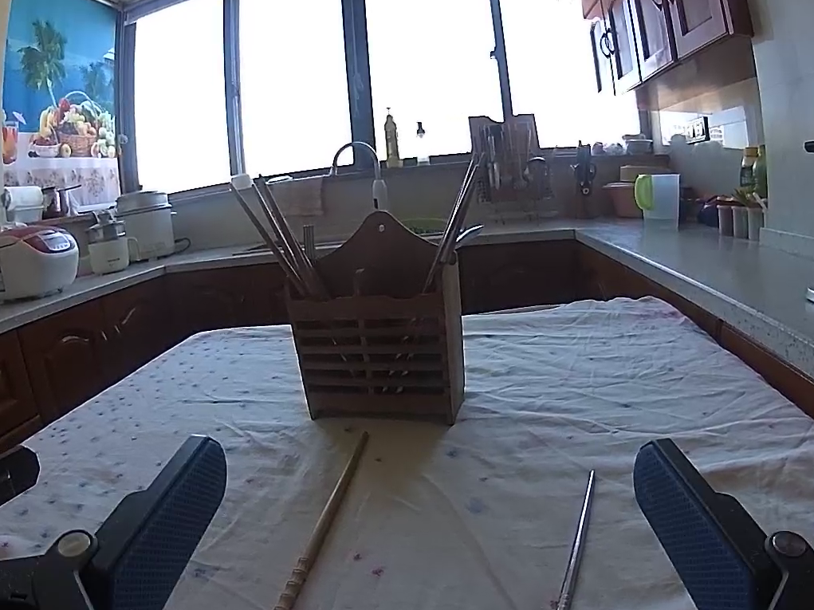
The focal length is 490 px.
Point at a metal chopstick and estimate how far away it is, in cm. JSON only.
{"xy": [577, 544], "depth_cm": 24.8}
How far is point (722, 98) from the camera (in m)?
1.317
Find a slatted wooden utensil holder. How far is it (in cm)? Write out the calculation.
Pixel: (374, 353)
Opposite edges: (375, 211), (375, 415)
Apparent size = 415 - 211 = 204 px
Actual size ≈ 19.5 cm
Distance = focal length * actual size / apparent size = 490 * 19.5 / 204 = 46.8 cm
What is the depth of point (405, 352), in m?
0.421
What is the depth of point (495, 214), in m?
1.877
